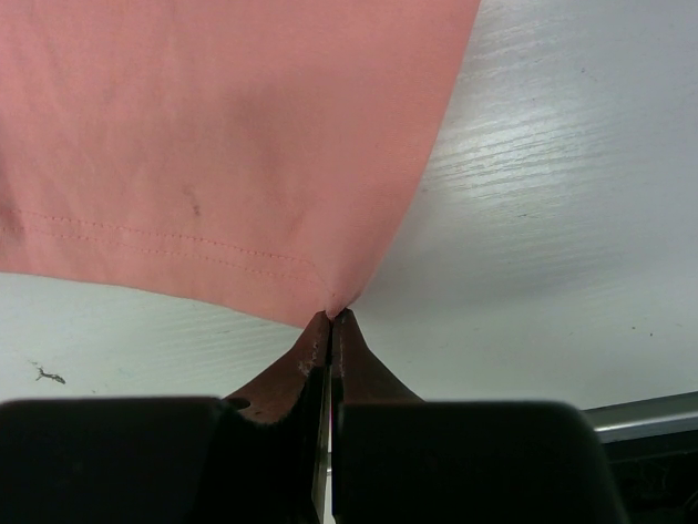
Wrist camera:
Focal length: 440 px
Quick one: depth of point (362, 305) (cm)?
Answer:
The camera is 16.8 cm from point (362, 305).
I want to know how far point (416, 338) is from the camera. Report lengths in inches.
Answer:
Estimated at 6.8 in.
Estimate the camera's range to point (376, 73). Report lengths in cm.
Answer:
Estimated at 13.2 cm.
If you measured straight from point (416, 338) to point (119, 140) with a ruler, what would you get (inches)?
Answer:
Roughly 5.0 in in a straight line.
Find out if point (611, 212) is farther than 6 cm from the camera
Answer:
yes
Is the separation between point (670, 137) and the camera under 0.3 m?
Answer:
yes
